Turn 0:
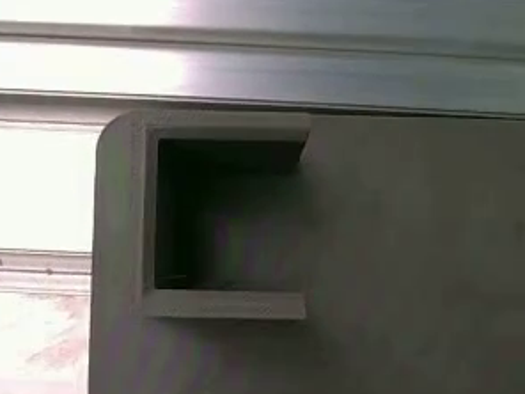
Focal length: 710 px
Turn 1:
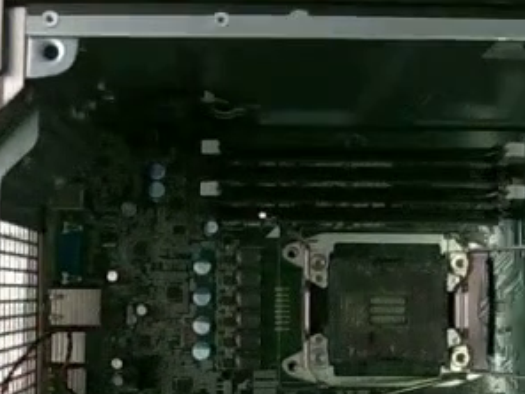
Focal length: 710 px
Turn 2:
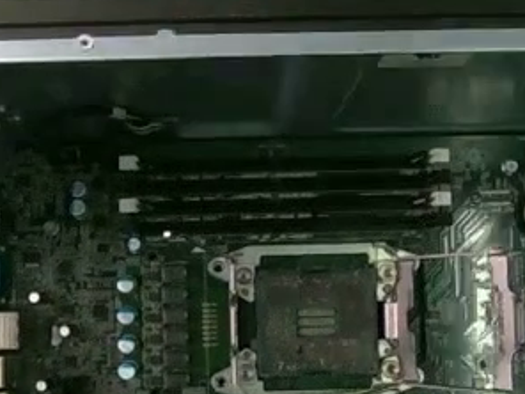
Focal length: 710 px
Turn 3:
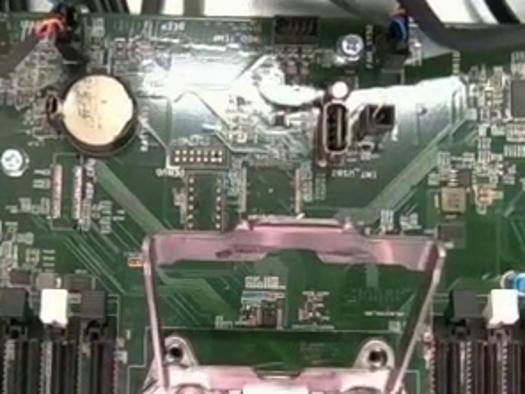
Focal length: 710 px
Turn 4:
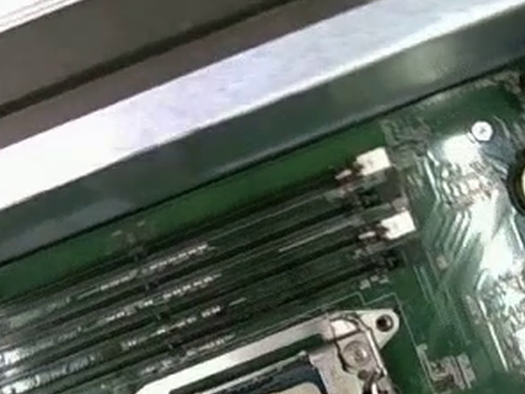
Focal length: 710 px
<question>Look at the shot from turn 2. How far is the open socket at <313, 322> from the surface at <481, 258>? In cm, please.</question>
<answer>A string stretched from the open socket at <313, 322> to the surface at <481, 258> would measure 9.0 cm.</answer>
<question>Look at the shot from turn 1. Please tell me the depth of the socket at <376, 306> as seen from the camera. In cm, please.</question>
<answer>Judging by eye, the socket at <376, 306> is 34.7 cm from the camera.</answer>
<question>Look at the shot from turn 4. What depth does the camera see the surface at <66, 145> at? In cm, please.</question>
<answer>The camera sees the surface at <66, 145> at a depth of 8.0 cm.</answer>
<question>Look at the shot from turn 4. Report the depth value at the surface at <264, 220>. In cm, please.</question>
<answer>Relative to the camera, the surface at <264, 220> sits at a depth of 22.9 cm.</answer>
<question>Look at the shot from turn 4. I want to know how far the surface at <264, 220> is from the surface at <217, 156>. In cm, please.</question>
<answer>The segment joining the surface at <264, 220> and the surface at <217, 156> has a length of 3.9 cm.</answer>
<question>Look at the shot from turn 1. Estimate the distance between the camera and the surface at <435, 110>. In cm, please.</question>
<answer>The surface at <435, 110> sits 33.4 cm from the camera.</answer>
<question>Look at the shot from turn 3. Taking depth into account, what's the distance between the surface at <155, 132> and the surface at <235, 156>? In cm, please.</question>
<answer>The actual distance between the surface at <155, 132> and the surface at <235, 156> is close to 2.4 cm.</answer>
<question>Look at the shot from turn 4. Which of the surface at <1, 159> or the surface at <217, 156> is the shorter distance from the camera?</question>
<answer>Between the surface at <1, 159> and the surface at <217, 156>, the one closer to the camera is the surface at <1, 159>.</answer>
